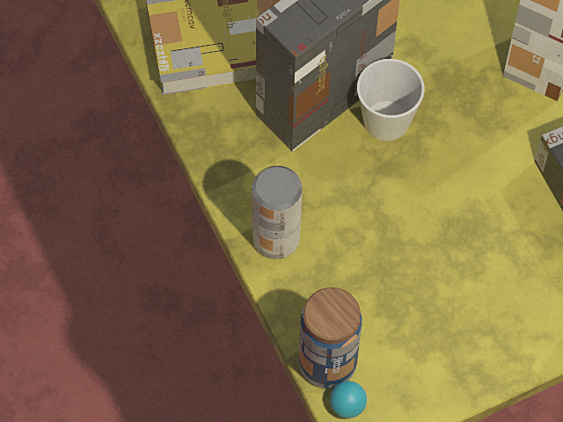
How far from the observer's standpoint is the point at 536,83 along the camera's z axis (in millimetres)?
2276

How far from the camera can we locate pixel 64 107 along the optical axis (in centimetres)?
310.9

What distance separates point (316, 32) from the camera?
207.1cm

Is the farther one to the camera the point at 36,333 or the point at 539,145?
the point at 36,333

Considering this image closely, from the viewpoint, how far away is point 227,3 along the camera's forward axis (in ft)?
7.56

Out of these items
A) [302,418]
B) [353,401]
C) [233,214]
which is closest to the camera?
[353,401]

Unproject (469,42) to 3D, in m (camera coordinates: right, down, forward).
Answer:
(0.221, -0.198, 2.319)

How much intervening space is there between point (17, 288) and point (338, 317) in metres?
1.06

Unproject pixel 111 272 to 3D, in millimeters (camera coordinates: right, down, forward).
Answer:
(-258, 93, 2988)

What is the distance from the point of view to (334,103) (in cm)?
223.5

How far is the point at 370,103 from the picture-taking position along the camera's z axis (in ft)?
7.45

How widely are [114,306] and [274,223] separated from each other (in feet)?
2.95

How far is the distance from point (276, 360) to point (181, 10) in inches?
30.92

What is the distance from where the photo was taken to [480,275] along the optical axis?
7.187 feet

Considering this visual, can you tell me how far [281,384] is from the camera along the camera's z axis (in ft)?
9.56

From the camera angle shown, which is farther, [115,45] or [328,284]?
[115,45]

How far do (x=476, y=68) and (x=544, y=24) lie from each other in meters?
0.16
